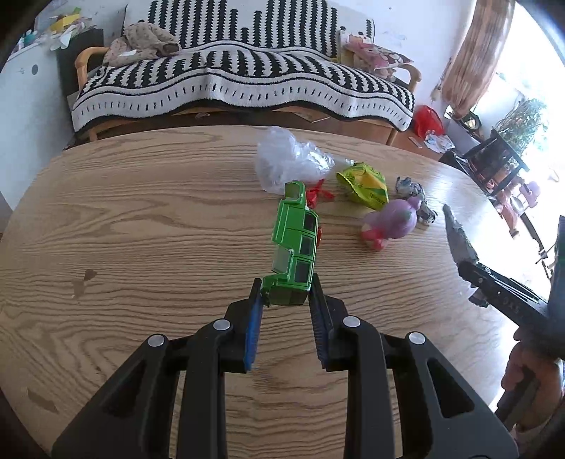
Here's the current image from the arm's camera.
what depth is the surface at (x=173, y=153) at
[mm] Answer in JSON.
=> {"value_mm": 284}
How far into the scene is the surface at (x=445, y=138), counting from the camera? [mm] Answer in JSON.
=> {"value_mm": 1863}
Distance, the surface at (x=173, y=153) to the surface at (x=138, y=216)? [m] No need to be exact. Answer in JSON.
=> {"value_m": 0.12}
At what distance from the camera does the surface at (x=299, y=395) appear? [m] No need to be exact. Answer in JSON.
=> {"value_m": 0.14}
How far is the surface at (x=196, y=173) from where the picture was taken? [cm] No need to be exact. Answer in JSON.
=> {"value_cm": 27}
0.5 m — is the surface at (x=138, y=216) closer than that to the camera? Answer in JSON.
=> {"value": true}
